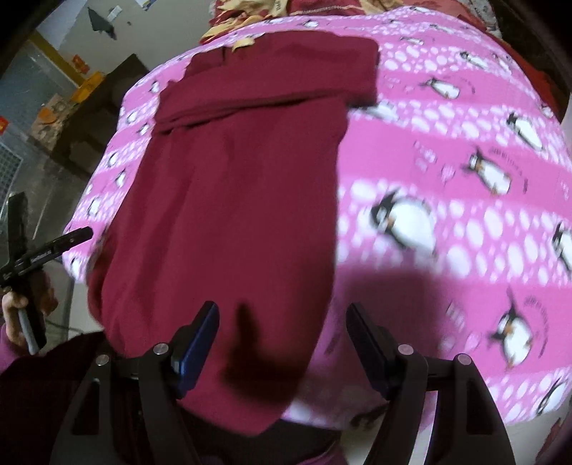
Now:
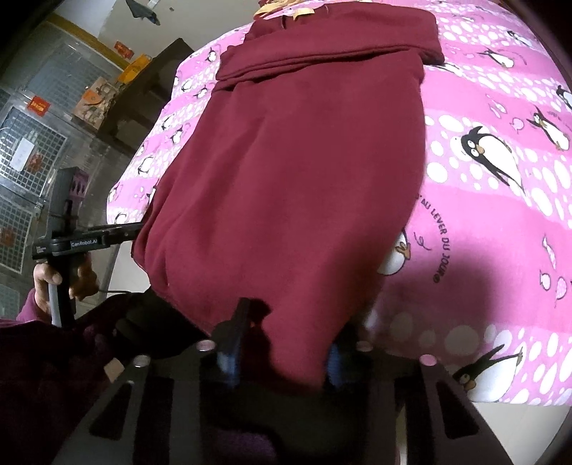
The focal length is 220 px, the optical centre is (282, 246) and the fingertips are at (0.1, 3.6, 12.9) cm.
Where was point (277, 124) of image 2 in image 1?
[207, 182]
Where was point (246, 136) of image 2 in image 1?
[179, 193]
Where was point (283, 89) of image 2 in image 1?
[213, 139]
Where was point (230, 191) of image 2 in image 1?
[166, 260]
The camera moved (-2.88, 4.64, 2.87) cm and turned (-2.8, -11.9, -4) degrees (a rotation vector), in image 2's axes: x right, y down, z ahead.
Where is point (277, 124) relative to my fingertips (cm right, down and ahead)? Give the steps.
In image 1: (207, 182)
Lens distortion: too large to triangulate
Estimated depth ≈ 19.0 cm
Right of the camera ≈ -0.4 cm
Down from the camera ≈ -11.8 cm
From the fingertips = (right, down, depth) - fingertips = (-0.4, -11.8, 19.0) - (0.1, 3.6, 12.9) = (-0.5, -15.4, 6.1) cm
Would closing now pinch that exact spot? no
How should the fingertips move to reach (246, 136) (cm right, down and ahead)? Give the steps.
In image 1: (179, 193)
Lens distortion: too large to triangulate
Estimated depth ≈ 20.3 cm
Right of the camera ≈ -3.7 cm
Down from the camera ≈ -11.3 cm
From the fingertips = (right, down, depth) - fingertips = (-3.7, -11.3, 20.3) - (0.1, 3.6, 12.9) = (-3.8, -14.9, 7.4) cm
Would closing now pinch that exact spot? no
